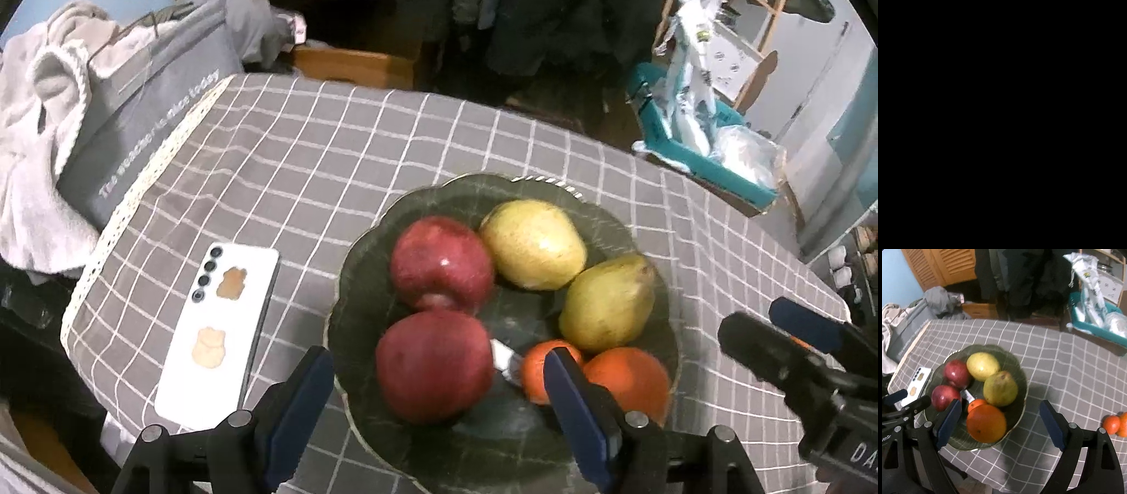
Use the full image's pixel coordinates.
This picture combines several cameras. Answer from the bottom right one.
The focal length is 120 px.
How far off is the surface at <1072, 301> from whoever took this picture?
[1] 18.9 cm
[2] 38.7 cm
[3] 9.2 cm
2

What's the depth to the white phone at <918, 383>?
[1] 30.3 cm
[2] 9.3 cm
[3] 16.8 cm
1

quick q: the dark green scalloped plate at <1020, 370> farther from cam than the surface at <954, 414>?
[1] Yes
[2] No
1

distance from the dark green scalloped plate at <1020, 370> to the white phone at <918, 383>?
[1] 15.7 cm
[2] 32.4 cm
2

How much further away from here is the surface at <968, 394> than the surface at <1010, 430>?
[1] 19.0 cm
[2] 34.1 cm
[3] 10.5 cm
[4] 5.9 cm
3

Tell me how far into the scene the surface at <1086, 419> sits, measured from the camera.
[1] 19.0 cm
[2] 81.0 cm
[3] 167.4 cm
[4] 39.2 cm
1

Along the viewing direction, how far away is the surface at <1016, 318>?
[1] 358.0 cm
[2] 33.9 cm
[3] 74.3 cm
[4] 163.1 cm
3

